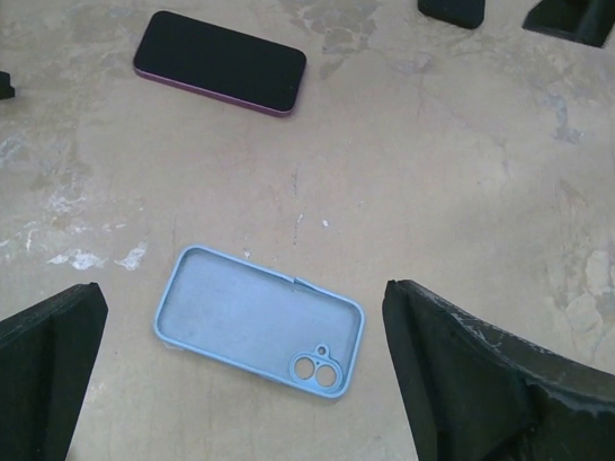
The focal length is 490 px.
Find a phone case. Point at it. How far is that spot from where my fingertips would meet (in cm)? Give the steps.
Where the fingertips would meet: at (245, 291), depth ≈ 14.8 cm
Phone case: at (244, 315), depth ≈ 36.8 cm
Forward = object depth − fingertip depth = 36.8 − 14.8 = 22.0 cm
Right of the fingertips ≈ -1.2 cm
Down from the fingertips ≈ 5.5 cm
Total distance = √(forward² + right² + down²) = √(22.0² + (-1.2)² + 5.5²) = 22.7 cm
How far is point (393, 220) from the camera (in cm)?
41.4
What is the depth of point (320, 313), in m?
0.377
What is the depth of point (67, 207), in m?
0.374
